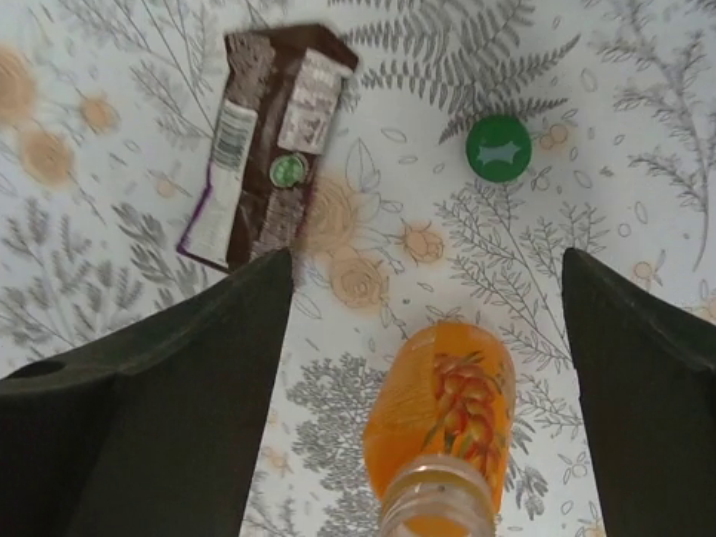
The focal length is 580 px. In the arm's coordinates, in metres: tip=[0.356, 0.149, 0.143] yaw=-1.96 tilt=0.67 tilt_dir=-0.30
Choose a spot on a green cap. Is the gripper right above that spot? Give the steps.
Green cap: at (497, 143)
Where the gripper would land: (449, 171)
Offset right in the image ≈ 0.022 m
Offset up in the image ≈ 0.015 m
Image right, in the arm's axes = (cos(yaw), sin(yaw)) = (cos(-1.96), sin(-1.96)) = (-0.379, -0.925)
Image up, in the arm's axes = (-sin(yaw), cos(yaw)) = (0.925, -0.379)
Move = offset right × image right + offset up × image up = 0.022 × (-0.379, -0.925) + 0.015 × (0.925, -0.379) = (0.006, -0.026) m
Goal = tip + move = (0.356, 0.149) + (0.006, -0.026) = (0.362, 0.123) m
Distance to move = √(0.006² + (-0.026)²) = 0.027 m
Lined up (within 0.02 m)? 0.027 ≥ 0.02, so no
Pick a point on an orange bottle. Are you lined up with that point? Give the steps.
Orange bottle: at (438, 429)
Where the gripper would land: (449, 171)
Offset right in the image ≈ -0.001 m
Offset up in the image ≈ -0.085 m
Image right, in the arm's axes = (cos(yaw), sin(yaw)) = (cos(-1.96), sin(-1.96)) = (-0.379, -0.925)
Image up, in the arm's axes = (-sin(yaw), cos(yaw)) = (0.925, -0.379)
Move = offset right × image right + offset up × image up = -0.001 × (-0.379, -0.925) + (-0.085) × (0.925, -0.379) = (-0.078, 0.033) m
Goal = tip + move = (0.356, 0.149) + (-0.078, 0.033) = (0.278, 0.182) m
Distance to move = √((-0.078)² + 0.033²) = 0.085 m
Lined up (within 0.02 m)? 0.085 ≥ 0.02, so no
